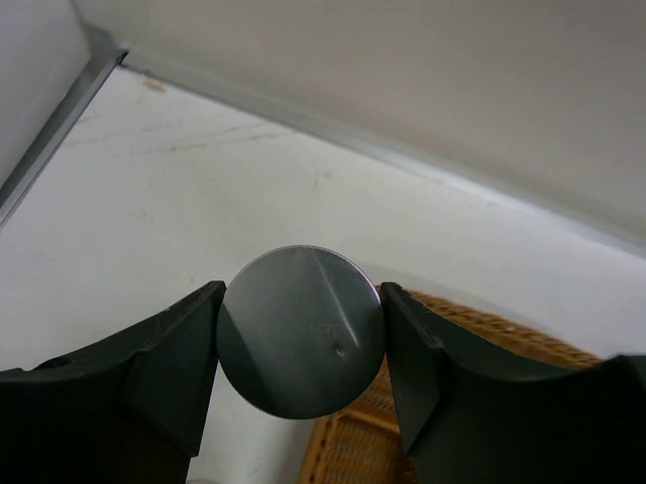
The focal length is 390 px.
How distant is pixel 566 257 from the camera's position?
497 mm

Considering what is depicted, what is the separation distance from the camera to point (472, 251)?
0.480 metres

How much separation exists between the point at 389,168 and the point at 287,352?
1.362 feet

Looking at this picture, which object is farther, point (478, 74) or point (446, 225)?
point (446, 225)

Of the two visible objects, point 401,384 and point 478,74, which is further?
point 478,74

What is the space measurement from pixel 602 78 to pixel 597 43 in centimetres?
3.7

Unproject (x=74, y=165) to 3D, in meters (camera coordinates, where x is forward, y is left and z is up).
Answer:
(0.444, 0.275, 0.093)

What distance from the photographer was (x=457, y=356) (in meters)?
0.078

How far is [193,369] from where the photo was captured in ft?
0.370

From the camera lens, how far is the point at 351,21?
370mm

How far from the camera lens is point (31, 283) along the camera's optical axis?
0.395 metres

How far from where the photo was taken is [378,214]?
478 millimetres

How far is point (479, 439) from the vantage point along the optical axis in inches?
2.45

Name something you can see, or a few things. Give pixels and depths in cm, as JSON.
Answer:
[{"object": "round silver-capped condiment bottle", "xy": [301, 345], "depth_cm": 12.4}]

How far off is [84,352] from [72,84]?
20.57 inches

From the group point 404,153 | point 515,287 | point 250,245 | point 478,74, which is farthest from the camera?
point 404,153

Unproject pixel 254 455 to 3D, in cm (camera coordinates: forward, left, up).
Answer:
(37.2, 5.8, -19.8)

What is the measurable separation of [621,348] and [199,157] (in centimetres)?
55.4
